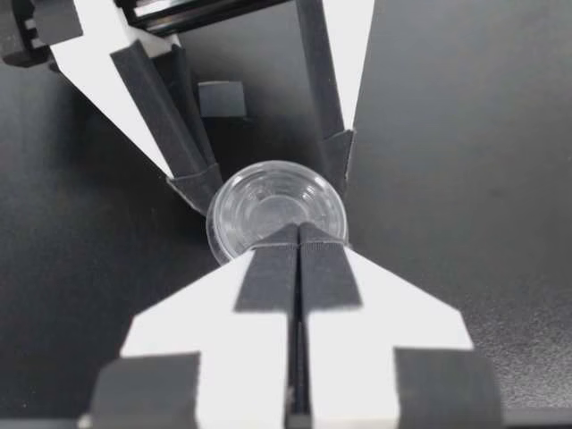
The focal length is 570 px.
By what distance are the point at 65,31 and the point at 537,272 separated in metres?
0.186

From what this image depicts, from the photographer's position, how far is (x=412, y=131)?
0.797 ft

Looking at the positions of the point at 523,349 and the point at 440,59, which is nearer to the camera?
the point at 523,349

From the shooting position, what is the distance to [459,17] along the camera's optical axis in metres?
0.278

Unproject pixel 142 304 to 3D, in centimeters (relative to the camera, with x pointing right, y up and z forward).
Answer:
(-5.5, -3.2, 19.6)

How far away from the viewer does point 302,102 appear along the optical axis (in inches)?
9.53

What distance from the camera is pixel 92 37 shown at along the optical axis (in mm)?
153

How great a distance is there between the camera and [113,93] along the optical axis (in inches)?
6.29

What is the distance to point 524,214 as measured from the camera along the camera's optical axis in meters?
0.234

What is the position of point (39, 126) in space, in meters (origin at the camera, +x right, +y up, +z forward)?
(-0.101, 0.033, 0.219)

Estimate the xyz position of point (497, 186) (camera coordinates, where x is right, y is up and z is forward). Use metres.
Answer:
(0.081, 0.011, 0.238)

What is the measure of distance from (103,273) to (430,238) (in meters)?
0.122

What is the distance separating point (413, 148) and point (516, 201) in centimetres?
4.8

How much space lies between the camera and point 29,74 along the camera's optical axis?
228 millimetres

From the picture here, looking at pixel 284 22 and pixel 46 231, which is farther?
pixel 284 22

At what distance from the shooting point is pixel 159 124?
0.539ft

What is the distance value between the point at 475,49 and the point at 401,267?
0.121 metres

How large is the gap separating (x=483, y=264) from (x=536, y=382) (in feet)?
0.151

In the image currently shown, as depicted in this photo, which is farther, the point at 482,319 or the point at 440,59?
the point at 440,59

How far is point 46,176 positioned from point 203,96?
0.068m

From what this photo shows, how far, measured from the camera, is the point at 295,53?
0.254m
